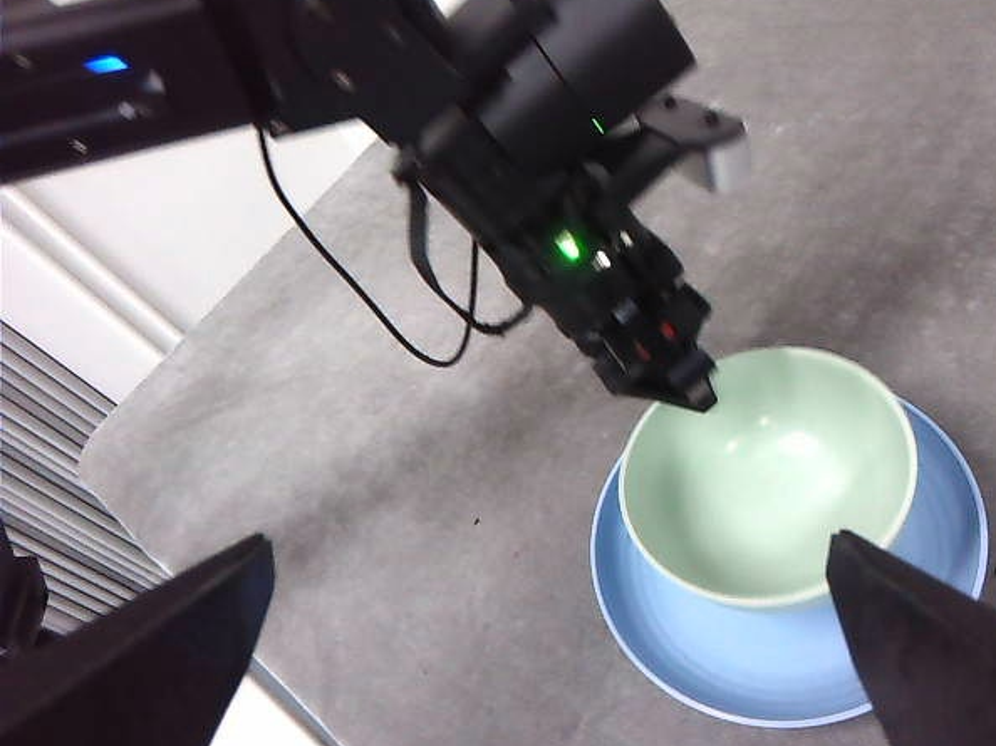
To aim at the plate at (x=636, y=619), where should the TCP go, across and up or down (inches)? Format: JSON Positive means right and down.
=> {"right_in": 1.8, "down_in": 7.7}
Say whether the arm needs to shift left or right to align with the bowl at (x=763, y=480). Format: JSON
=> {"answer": "right"}
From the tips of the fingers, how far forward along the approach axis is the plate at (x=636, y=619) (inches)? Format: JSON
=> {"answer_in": 8.9}
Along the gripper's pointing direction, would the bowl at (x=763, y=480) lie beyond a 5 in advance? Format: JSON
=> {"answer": true}
